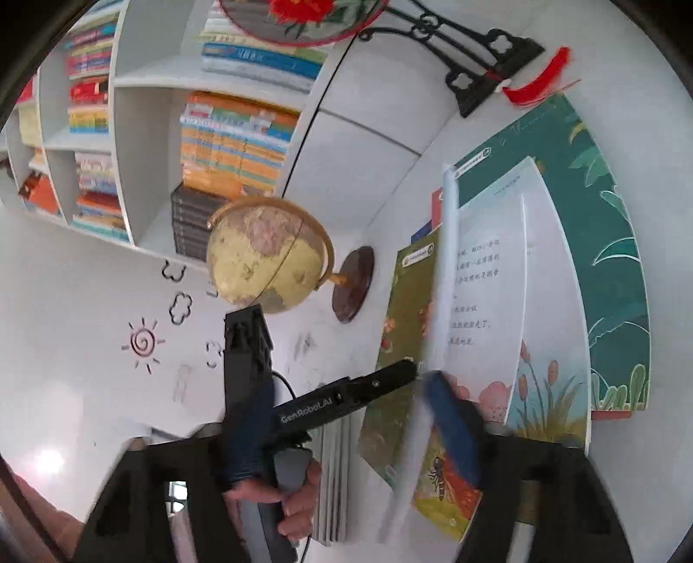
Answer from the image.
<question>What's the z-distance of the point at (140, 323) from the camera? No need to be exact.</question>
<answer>I'd estimate 141 centimeters.</answer>
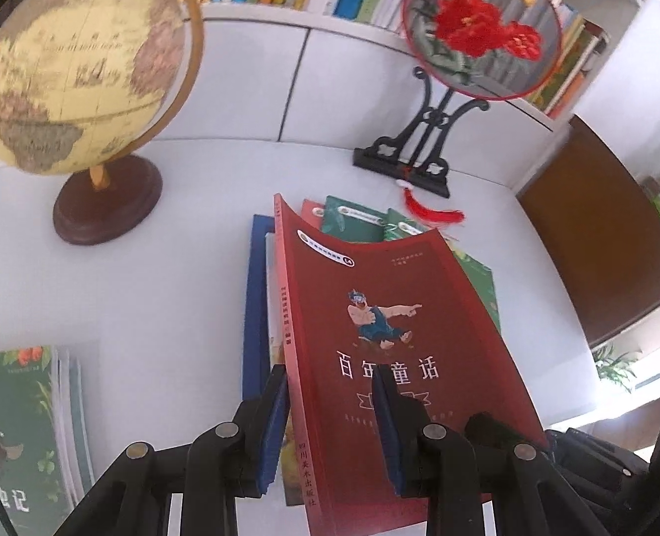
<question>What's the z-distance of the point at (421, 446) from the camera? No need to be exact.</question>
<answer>I'd estimate 7 centimeters.</answer>
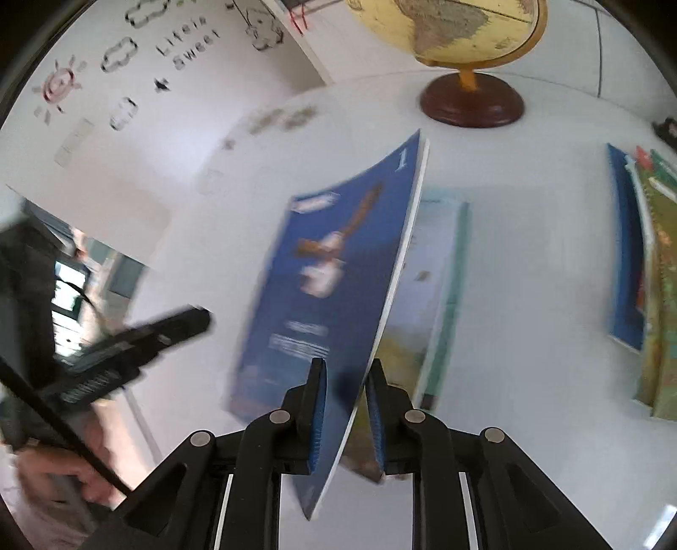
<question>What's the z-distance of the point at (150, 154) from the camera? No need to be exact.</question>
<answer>I'd estimate 89 centimeters.</answer>
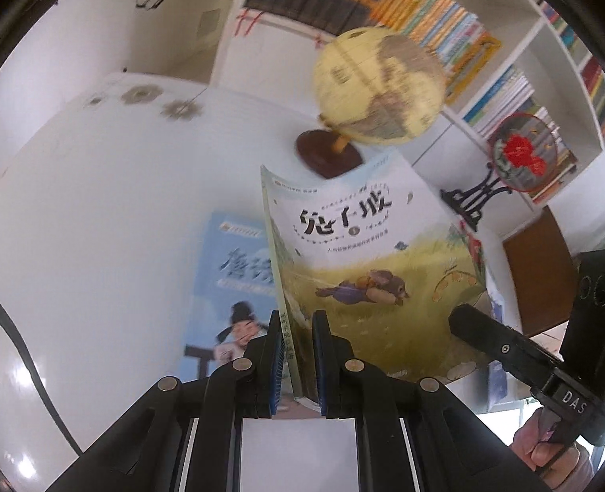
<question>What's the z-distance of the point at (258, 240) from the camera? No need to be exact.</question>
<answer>I'd estimate 28 centimeters.</answer>
